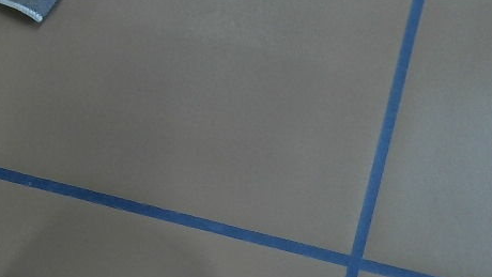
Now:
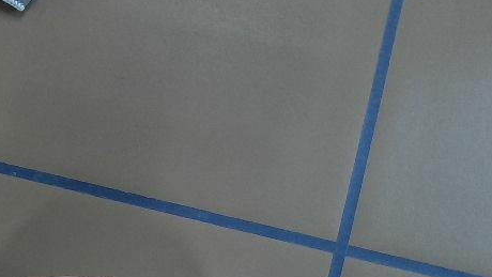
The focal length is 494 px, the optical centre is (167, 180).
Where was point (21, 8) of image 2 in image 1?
[39, 18]
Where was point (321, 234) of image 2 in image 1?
[335, 248]
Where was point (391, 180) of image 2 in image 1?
[406, 194]
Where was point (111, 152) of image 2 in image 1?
[126, 163]
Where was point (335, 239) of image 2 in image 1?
[349, 252]
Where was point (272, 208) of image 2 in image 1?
[286, 220]
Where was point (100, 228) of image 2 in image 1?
[114, 239]
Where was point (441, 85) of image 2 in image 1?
[456, 100]
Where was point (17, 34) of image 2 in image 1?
[34, 45]
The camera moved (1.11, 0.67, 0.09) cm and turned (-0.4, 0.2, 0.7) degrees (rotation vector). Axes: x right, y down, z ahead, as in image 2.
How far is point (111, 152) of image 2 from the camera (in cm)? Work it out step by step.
Same point in image 1: (126, 163)
Lens distortion: small
With the camera's turn undone = (126, 163) rotated by (0.4, -0.2, -0.7) degrees = (124, 160)
Shift in x = 124 - 111 = 13 px
Pixels from centre = 124 - 167 = -43 px
Depth = (focal length * move right - pixels from centre * move ahead) / shift = (494 * 1.11 - (-43) * 0.09) / 13 = (548.34 - (-3.87)) / 13 = 552.21 / 13 = 42.5 cm
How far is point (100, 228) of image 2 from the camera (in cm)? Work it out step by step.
Same point in image 1: (114, 239)
Lens distortion: small
With the camera's turn undone = (114, 239) rotated by (0.4, -0.2, -0.7) degrees = (113, 236)
Shift in x = 113 - 100 = 13 px
Pixels from centre = 113 - 167 = -54 px
Depth = (focal length * move right - pixels from centre * move ahead) / shift = (494 * 1.11 - (-54) * 0.09) / 13 = (548.34 - (-4.86)) / 13 = 553.2 / 13 = 42.6 cm
